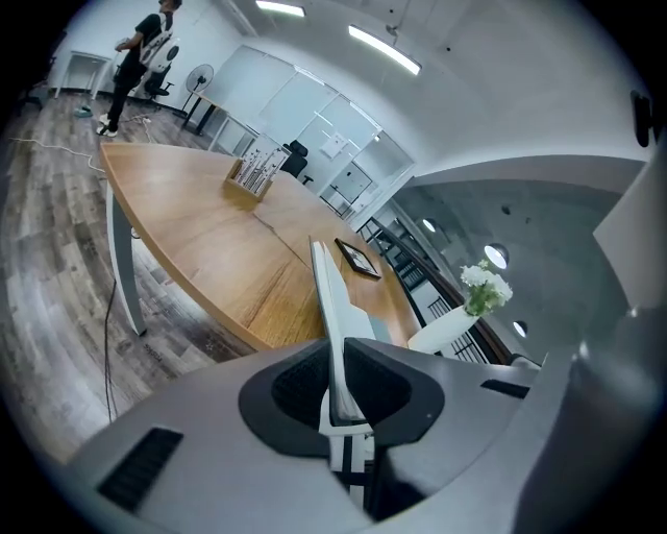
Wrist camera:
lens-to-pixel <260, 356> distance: 0.079 metres.
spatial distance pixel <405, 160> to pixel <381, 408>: 4.018 metres.
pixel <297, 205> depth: 0.555 metres.
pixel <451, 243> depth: 4.631 metres.
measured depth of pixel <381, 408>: 0.069 metres.
